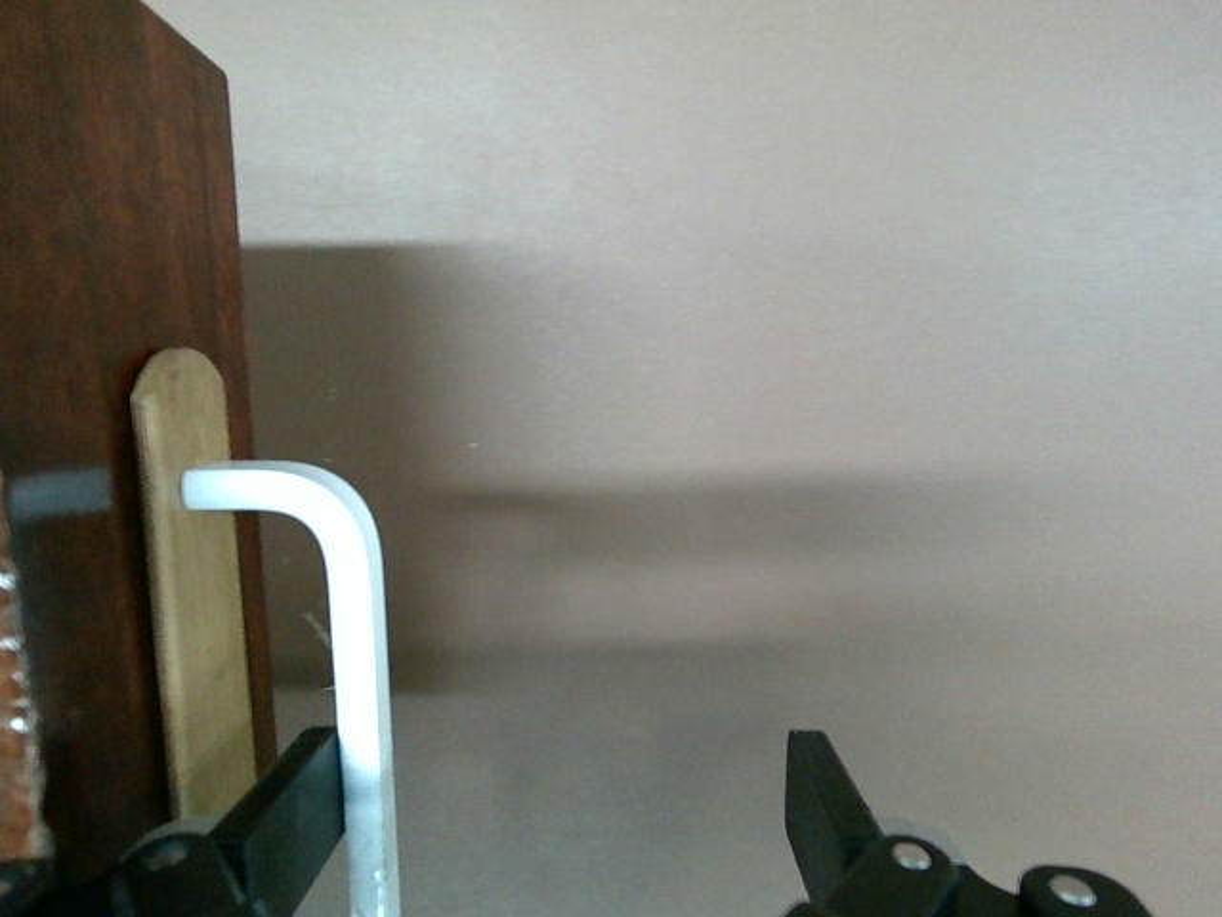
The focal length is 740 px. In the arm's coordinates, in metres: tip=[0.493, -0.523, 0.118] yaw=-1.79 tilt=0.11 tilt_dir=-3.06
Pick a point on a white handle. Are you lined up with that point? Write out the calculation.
White handle: at (356, 648)
Spot straight below the gripper: (579, 566)
Offset right in the picture: about -0.037 m
Offset up in the picture: about 0.034 m (as if seen from straight overhead; perspective puts the point's pixel below the landing spot)
Picture right, in the arm's axes = (cos(yaw), sin(yaw)) = (cos(-1.79), sin(-1.79)) = (-0.217, -0.976)
Picture up, in the arm's axes = (-sin(yaw), cos(yaw)) = (0.976, -0.217)
Move = offset right * picture right + offset up * picture up = -0.037 * (-0.217, -0.976) + 0.034 * (0.976, -0.217) = (0.041, 0.029) m
Goal = tip + move = (0.493, -0.523) + (0.041, 0.029) = (0.534, -0.494) m
Distance to move = sqrt(0.041^2 + 0.029^2) = 0.050 m
Lined up (within 0.02 m)? 0.050 >= 0.02, so no
